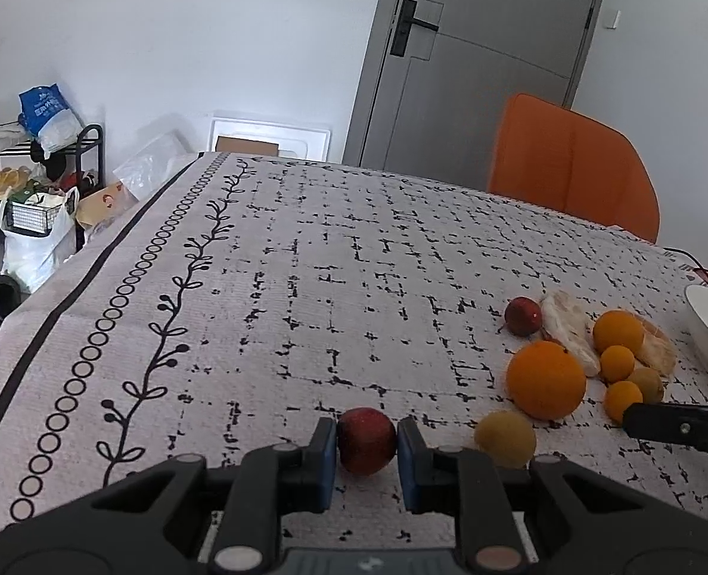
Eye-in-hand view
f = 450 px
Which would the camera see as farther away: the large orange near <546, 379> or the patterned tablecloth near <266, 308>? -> The patterned tablecloth, by depth.
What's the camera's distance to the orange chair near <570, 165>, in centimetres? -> 84.5 centimetres or so.
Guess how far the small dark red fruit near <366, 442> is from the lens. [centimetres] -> Roughly 13.9 centimetres from the viewpoint.
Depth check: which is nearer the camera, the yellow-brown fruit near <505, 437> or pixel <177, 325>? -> The yellow-brown fruit near <505, 437> is in front.
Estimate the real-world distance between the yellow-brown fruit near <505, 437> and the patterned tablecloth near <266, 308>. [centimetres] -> It's about 14.2 centimetres.
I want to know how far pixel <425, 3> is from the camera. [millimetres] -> Its depth is about 1413 millimetres.
